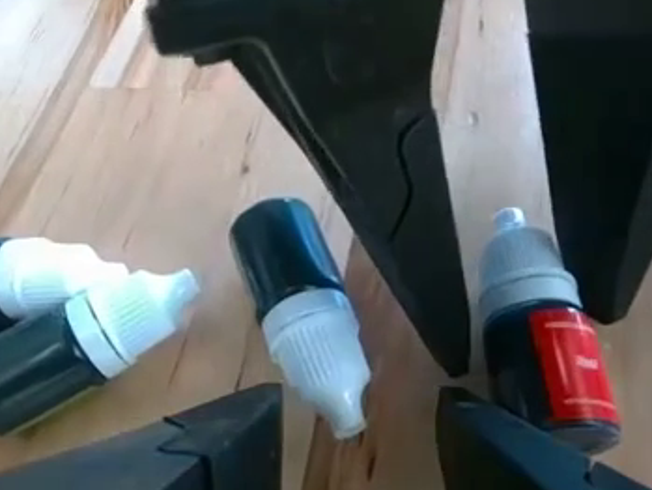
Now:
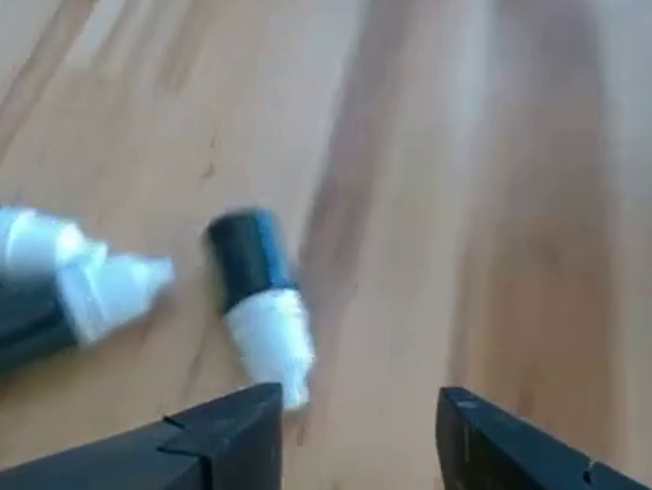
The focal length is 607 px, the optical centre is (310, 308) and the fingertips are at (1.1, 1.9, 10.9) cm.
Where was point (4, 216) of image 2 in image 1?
[13, 247]
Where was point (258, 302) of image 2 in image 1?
[292, 307]
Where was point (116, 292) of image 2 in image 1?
[131, 316]
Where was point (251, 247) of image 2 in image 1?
[271, 244]
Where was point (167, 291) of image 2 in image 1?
[195, 308]
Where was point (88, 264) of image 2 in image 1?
[101, 287]
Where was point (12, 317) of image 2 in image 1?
[15, 359]
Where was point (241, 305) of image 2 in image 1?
[274, 313]
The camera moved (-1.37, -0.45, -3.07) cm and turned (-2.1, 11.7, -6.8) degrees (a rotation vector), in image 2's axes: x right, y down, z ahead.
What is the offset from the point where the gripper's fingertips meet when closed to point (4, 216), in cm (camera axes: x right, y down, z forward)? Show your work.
Same point in image 1: (13, 247)
Lens distortion: small
Corrected for the turn = (13, 247) rotated by (2.1, -11.7, 6.8) degrees = (-150, 167)
Parallax in x = -150 - 4 = -154 px
Pixels from centre = -150 - 310 = -460 px
Depth = (focal length · move right - pixels from centre · move ahead) / parallax = (607 · (-1.37) - (-460) · (-3.07)) / (-154) = (-831.59 - 1412.2) / (-154) = -2243.79 / (-154) = 14.6 cm
Right of the camera = (x - centre x) · depth / focal length = (4 - 310) · 14.6 / 607 = -7.4 cm
Down from the camera = (y - centre y) · depth / focal length = (216 - 308) · 14.6 / 607 = -2.2 cm
From the fingertips = (right, down, depth) - fingertips = (-7.4, -2.2, 14.6) - (1.1, 1.9, 10.9) = (-8.5, -4.1, 3.7) cm
Between the fingers? no
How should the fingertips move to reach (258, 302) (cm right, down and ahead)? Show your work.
Same point in image 1: (292, 307)
Lens distortion: small
Corrected for the turn = (292, 307) rotated by (2.1, -11.7, 6.8) degrees = (167, 275)
Parallax in x = 167 - 258 = -91 px
Pixels from centre = 167 - 310 = -143 px
Depth = (focal length · move right - pixels from centre · move ahead) / parallax = (607 · (-1.37) - (-143) · (-3.07)) / (-91) = (-831.59 - 439.01) / (-91) = -1270.6 / (-91) = 14.0 cm
Right of the camera = (x - centre x) · depth / focal length = (258 - 310) · 14.0 / 607 = -1.2 cm
Down from the camera = (y - centre y) · depth / focal length = (302 - 308) · 14.0 / 607 = -0.1 cm
From the fingertips = (right, down, depth) - fingertips = (-1.2, -0.1, 14.0) - (1.1, 1.9, 10.9) = (-2.3, -2.0, 3.1) cm
Between the fingers? no
